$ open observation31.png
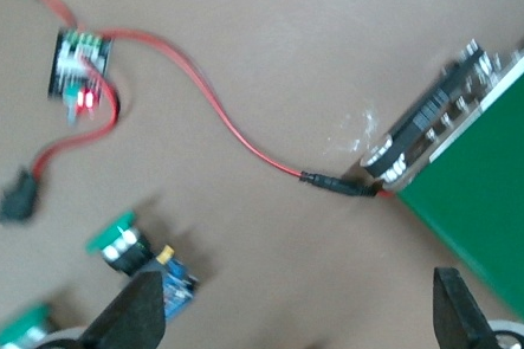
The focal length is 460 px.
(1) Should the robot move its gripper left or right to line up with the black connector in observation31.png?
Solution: left
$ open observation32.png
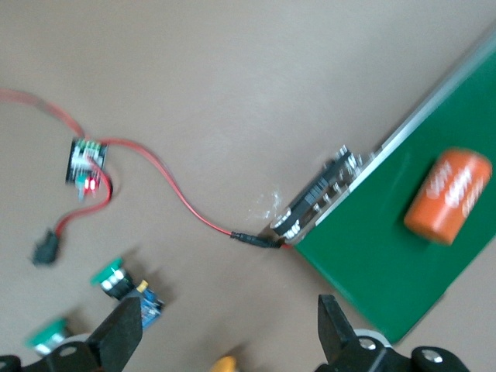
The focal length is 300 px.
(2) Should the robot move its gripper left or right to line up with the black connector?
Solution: left
